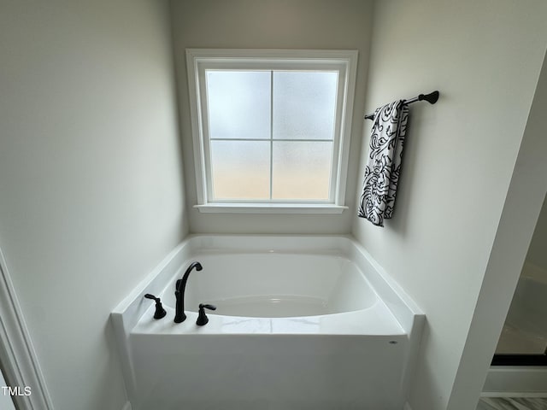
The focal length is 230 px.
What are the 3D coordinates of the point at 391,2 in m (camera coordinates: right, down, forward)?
(0.68, -1.17, 1.32)

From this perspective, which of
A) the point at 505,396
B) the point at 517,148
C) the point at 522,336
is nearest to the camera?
the point at 517,148

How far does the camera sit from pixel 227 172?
1940mm

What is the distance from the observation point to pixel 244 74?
1.73m

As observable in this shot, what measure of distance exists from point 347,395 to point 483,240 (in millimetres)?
1004

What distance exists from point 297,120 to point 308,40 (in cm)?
53

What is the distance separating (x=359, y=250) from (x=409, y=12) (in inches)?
56.1

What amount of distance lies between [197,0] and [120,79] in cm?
93

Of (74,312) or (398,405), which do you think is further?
(398,405)

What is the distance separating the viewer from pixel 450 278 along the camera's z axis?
0.88m

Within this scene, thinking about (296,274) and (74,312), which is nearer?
(74,312)

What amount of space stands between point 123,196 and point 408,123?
144cm

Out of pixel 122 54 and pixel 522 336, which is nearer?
pixel 122 54

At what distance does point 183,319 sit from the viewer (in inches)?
45.7

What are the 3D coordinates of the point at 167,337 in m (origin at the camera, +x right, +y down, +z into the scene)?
(-0.50, 0.63, 1.08)

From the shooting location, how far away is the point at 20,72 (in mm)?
645

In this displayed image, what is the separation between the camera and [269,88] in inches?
68.9

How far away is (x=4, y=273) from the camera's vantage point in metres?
0.60

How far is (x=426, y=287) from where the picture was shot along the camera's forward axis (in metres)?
1.02

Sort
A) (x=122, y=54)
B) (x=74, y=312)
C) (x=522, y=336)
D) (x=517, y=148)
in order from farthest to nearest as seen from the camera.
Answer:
(x=522, y=336) > (x=122, y=54) > (x=74, y=312) > (x=517, y=148)

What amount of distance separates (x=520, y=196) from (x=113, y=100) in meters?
1.54

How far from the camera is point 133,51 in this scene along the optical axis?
1.16m

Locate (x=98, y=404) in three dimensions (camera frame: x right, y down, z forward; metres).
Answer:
(-0.74, 0.84, 0.97)
